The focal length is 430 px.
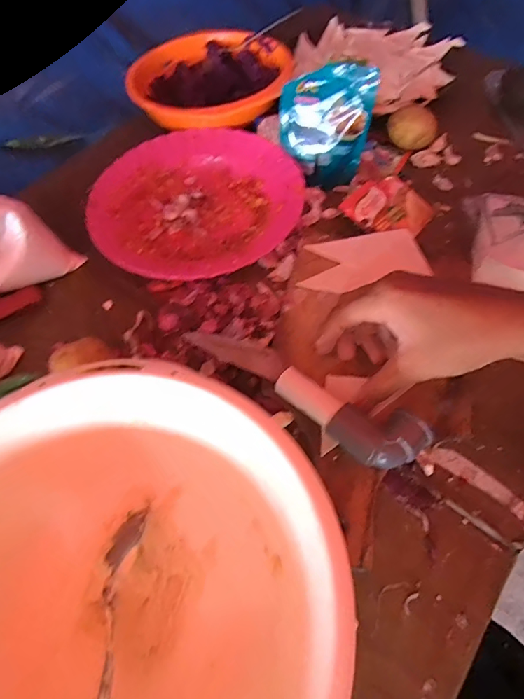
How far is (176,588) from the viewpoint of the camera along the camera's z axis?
0.284 m

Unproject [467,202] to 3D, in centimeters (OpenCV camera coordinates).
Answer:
(21.6, -15.5, 45.7)

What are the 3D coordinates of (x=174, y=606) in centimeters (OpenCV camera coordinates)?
(-5.7, 16.5, 28.0)

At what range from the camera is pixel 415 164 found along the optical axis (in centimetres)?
50.3

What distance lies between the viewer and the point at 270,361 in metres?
0.352

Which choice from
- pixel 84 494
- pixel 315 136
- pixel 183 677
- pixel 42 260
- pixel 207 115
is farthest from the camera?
pixel 207 115

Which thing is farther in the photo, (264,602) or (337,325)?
(337,325)

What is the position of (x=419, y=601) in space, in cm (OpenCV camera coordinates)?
(10.3, 16.5, 28.4)

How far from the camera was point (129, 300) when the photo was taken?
1.379ft

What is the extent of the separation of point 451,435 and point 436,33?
1.465m

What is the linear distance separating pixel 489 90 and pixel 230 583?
2.127 ft

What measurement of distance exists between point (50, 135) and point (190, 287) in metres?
0.495

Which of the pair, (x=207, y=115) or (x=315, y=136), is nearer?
(x=315, y=136)

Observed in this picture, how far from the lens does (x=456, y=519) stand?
0.310 meters

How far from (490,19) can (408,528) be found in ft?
4.765

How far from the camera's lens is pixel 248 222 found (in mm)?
455

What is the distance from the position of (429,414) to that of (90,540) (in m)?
0.268

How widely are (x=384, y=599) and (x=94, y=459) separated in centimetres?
21.7

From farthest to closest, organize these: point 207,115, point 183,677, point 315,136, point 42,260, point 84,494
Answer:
point 207,115, point 315,136, point 42,260, point 84,494, point 183,677

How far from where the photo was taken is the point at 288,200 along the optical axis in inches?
17.62

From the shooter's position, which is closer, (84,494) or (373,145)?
(84,494)

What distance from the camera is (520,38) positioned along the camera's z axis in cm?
120.7

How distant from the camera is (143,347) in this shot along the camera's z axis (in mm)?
383
